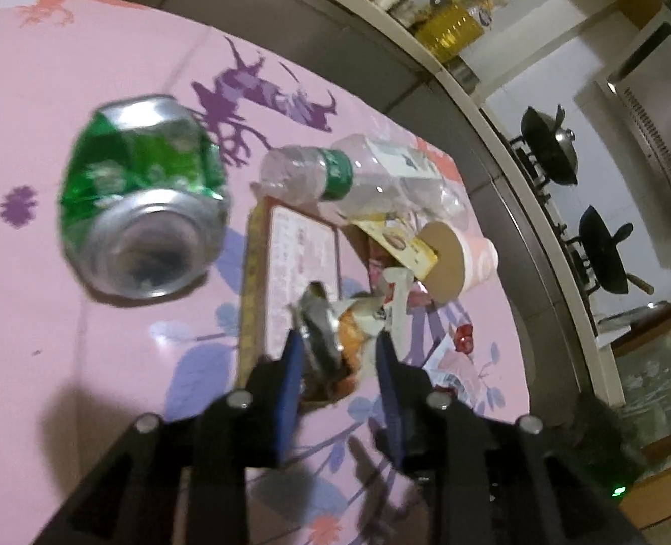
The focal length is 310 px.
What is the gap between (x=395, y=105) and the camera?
34.17 inches

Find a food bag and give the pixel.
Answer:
(334, 334)

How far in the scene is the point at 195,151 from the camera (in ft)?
0.460

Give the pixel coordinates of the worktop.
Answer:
(31,303)

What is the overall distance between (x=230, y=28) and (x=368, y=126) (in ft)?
1.117

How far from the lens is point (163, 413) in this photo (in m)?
0.120

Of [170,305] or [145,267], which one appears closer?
[145,267]

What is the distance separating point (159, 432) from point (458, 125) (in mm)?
918

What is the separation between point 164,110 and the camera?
0.117 metres

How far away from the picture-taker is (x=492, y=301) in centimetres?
43.3

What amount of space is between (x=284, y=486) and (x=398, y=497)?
104 mm

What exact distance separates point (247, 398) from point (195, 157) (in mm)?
124

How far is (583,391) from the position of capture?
1.998 feet

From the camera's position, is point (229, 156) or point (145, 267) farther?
point (229, 156)

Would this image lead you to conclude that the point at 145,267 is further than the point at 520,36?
No

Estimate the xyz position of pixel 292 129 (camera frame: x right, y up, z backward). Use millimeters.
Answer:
(-41, 136, -273)

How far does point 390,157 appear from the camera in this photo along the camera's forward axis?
0.761ft

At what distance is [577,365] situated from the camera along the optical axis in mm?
623

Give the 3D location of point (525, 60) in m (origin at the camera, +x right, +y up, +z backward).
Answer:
(0.792, 0.887, -0.884)
